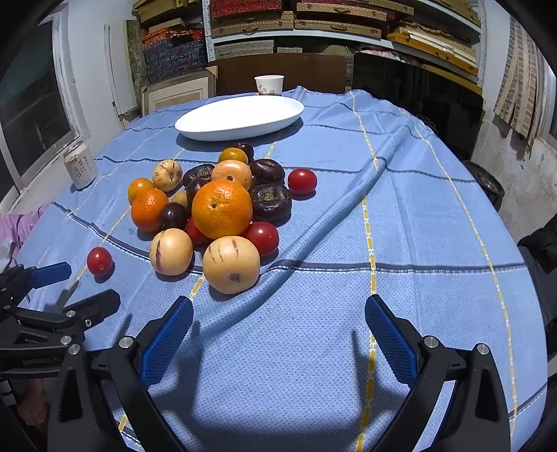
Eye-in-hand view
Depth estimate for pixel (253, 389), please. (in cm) 11.0 centimeters.
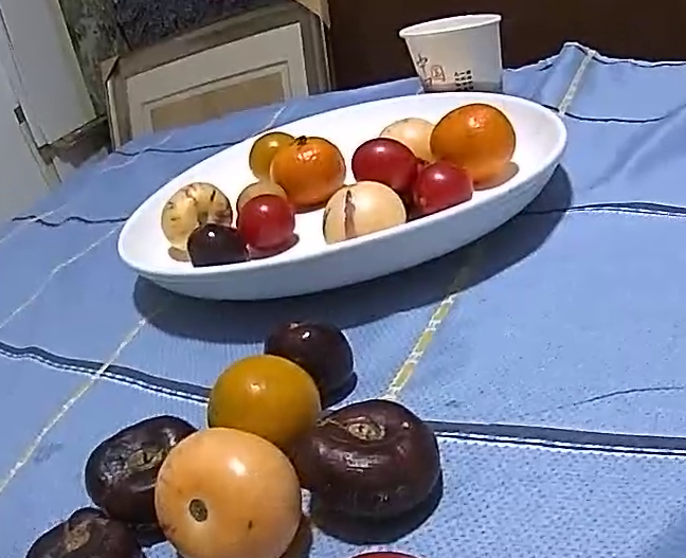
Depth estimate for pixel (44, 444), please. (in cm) 26.9 centimeters.
